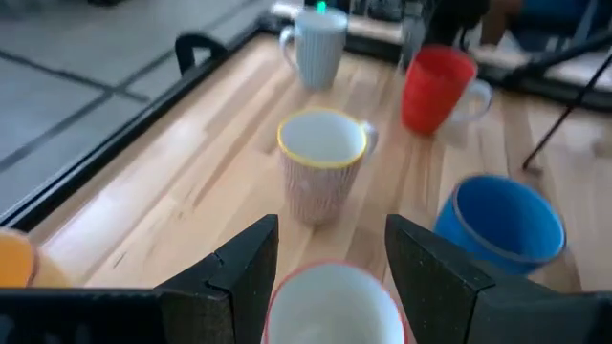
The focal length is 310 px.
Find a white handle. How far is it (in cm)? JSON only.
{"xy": [479, 91], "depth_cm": 40.9}
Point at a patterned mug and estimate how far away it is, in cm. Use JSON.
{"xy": [328, 141], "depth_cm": 32.5}
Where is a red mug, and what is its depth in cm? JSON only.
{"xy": [443, 86], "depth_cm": 39.4}
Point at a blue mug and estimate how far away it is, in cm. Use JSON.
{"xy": [498, 220], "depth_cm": 29.4}
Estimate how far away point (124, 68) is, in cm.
210.6
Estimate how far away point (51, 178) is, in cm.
35.4
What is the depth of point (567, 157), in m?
0.390
